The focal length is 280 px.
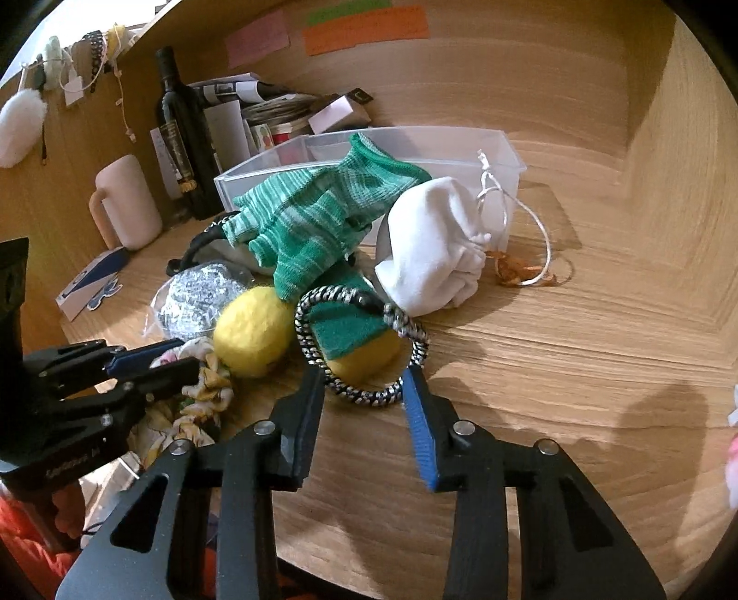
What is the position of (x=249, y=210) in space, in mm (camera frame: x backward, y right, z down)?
(-146, -63, -54)

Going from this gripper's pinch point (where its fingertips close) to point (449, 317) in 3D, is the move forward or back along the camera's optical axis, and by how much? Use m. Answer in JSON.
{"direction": "forward", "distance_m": 0.031}

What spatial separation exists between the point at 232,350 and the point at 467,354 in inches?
4.55

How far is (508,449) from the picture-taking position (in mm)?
66

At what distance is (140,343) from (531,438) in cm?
27.4

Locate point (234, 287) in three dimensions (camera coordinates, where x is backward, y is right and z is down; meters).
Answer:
(-0.174, -0.084, -0.012)

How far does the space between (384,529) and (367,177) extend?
0.166 m

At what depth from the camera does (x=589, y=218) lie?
0.227m

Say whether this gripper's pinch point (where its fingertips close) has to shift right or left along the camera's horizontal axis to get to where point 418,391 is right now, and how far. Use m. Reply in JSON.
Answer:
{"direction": "right", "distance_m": 0.019}

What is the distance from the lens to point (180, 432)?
0.098 m

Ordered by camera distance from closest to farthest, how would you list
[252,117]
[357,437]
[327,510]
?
[327,510]
[357,437]
[252,117]

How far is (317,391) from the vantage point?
0.325 feet

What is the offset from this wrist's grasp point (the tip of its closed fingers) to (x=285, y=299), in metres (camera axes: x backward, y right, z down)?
(-0.004, -0.038, -0.039)

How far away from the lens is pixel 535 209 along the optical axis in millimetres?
247

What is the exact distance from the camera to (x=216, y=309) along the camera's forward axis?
0.530 ft

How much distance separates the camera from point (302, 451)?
69mm

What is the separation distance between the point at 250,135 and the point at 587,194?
497 millimetres

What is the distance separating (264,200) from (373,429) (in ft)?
0.416

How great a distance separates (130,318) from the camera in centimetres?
21.5

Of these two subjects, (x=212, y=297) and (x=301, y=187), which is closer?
(x=301, y=187)

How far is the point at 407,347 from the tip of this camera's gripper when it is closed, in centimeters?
3.0

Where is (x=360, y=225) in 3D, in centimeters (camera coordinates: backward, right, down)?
(-14.9, -0.1, -4.3)

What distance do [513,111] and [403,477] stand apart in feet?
1.512

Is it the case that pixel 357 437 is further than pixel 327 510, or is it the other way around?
pixel 357 437

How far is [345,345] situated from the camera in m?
0.119

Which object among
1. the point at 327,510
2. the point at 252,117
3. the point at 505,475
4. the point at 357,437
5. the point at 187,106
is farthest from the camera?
the point at 252,117

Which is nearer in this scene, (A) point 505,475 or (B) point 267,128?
(A) point 505,475
